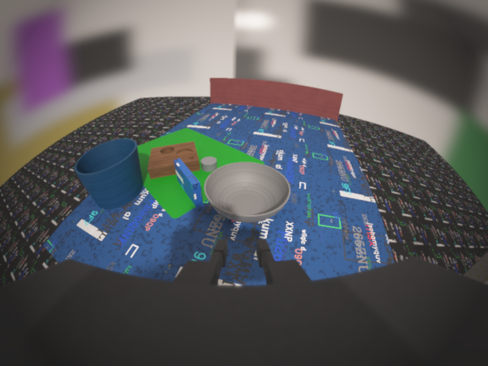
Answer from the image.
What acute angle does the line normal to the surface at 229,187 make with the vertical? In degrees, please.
39

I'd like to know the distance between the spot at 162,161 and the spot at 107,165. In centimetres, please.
15

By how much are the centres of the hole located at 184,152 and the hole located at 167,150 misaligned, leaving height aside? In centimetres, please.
6

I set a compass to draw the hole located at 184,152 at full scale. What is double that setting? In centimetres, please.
4

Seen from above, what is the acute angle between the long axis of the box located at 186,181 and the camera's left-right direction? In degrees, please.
54

